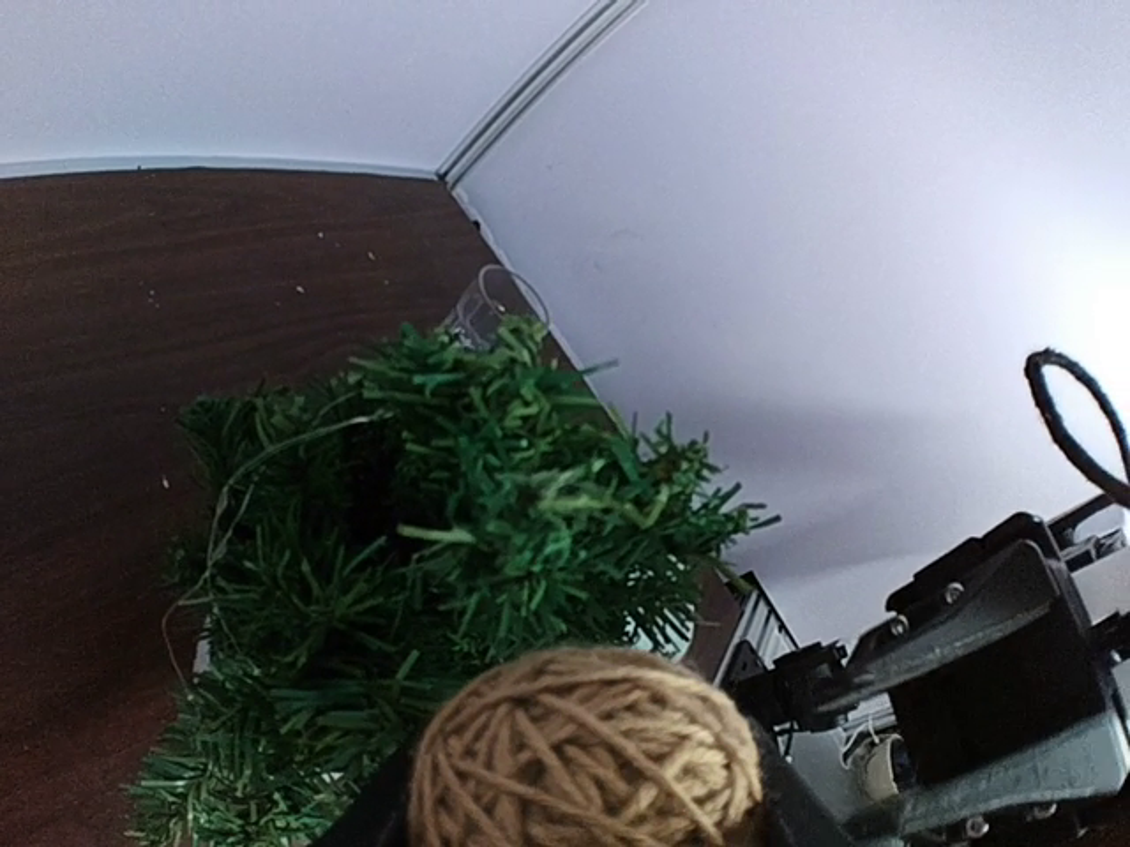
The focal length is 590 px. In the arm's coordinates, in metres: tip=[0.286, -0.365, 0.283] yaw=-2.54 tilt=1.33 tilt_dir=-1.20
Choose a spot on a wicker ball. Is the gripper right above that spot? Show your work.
Wicker ball: at (587, 749)
Spot straight below the gripper: (342, 805)
Gap right in the picture ≈ -0.023 m (as if seen from straight overhead; perspective puts the point's pixel right of the landing spot)
Gap up in the picture ≈ -0.010 m (as if seen from straight overhead; perspective puts the point's pixel above the landing spot)
Picture right, in the arm's axes = (cos(yaw), sin(yaw)) = (cos(-2.54), sin(-2.54)) = (-0.824, -0.566)
Picture up, in the arm's axes = (-sin(yaw), cos(yaw)) = (0.566, -0.824)
Move = gap right × picture right + gap up × picture up = -0.023 × (-0.824, -0.566) + (-0.010) × (0.566, -0.824) = (0.013, 0.021) m
Target = tip + move = (0.286, -0.365) + (0.013, 0.021) = (0.299, -0.344) m
Length of the move = √(0.013² + 0.021²) = 0.025 m
Lined up (within 0.02 m)? 0.025 ≥ 0.02, so no
